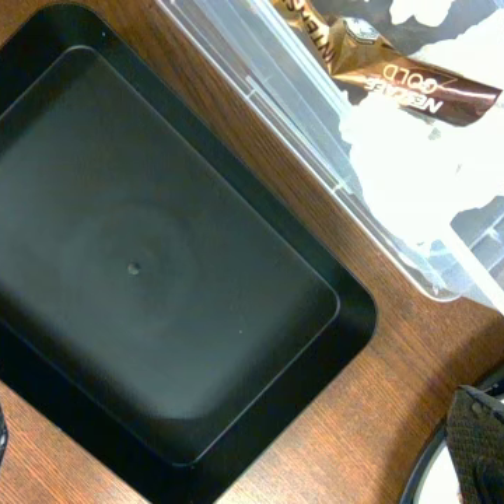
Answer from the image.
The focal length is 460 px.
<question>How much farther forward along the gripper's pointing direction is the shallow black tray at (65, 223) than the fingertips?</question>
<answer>Close to 199 mm.</answer>
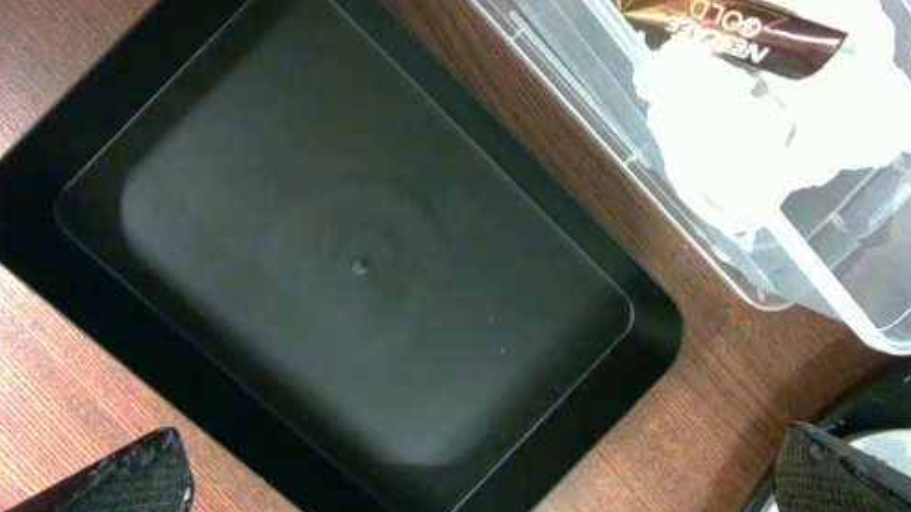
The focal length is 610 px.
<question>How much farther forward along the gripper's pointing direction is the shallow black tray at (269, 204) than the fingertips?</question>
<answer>Close to 199 mm.</answer>
